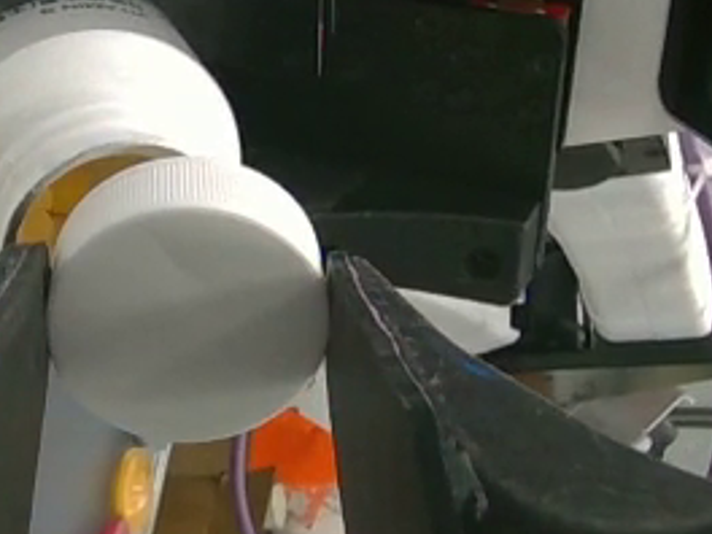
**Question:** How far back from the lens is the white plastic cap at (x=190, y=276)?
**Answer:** about 13.7 cm

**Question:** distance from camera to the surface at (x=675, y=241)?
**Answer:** about 45.9 cm

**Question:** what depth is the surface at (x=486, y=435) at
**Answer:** about 8.6 cm

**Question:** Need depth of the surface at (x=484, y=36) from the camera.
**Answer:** about 21.5 cm

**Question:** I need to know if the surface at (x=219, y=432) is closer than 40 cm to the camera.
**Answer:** yes

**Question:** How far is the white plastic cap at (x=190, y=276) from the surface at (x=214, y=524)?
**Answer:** about 226.8 cm

